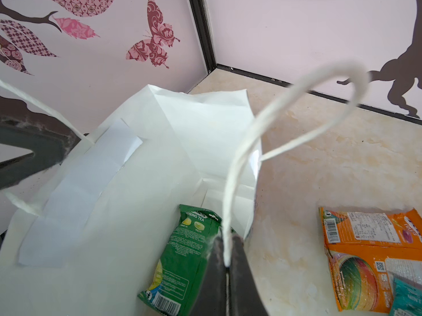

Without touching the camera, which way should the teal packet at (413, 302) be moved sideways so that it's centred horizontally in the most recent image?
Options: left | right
left
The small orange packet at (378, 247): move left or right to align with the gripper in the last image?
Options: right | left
left
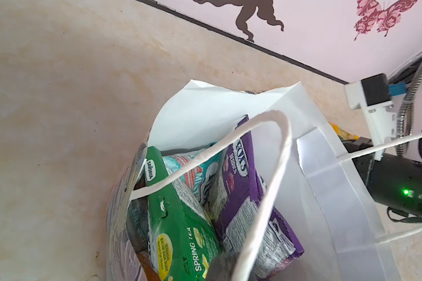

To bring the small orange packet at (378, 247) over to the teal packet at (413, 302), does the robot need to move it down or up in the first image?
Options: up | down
down
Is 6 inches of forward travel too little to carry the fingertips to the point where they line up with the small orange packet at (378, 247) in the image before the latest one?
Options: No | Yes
No
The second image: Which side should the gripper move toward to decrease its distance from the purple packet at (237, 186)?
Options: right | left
right
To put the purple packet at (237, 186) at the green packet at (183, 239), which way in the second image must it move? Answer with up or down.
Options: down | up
down
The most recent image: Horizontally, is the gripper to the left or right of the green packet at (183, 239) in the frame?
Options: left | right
right
